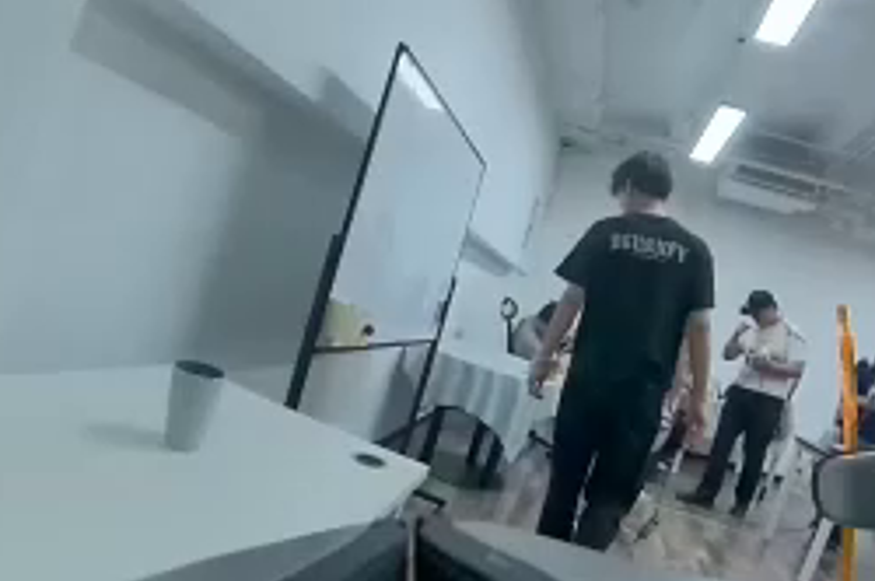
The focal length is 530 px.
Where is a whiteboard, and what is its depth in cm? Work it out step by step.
Pixel: (407, 218)
Edge pixels: (372, 345), (444, 103)
Apparent span = sqrt((444 - 372)^2 + (345 - 103)^2) = 252 px
Real span ≈ 86.4 cm
Distance = focal length * real span / apparent span = 530 * 86.4 / 252 = 181.7 cm
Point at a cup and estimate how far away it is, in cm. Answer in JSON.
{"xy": [197, 386], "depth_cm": 70.9}
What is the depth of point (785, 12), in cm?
203.4
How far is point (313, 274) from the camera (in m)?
1.915
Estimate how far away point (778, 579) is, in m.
2.316
